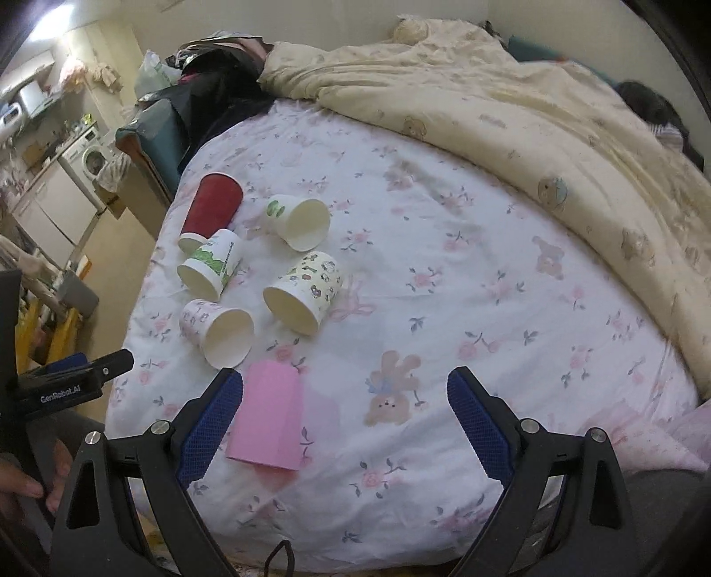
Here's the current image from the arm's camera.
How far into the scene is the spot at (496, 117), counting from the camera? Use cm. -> Estimated at 36.4 centimeters.
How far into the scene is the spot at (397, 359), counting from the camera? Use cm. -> Estimated at 26.5 centimeters.
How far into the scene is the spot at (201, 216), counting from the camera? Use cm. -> Estimated at 36.5 centimeters.
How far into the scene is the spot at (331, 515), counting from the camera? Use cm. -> Estimated at 18.1 centimeters.
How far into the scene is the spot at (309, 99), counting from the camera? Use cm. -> Estimated at 71.3 centimeters.
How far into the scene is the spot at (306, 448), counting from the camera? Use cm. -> Estimated at 22.9 centimeters.
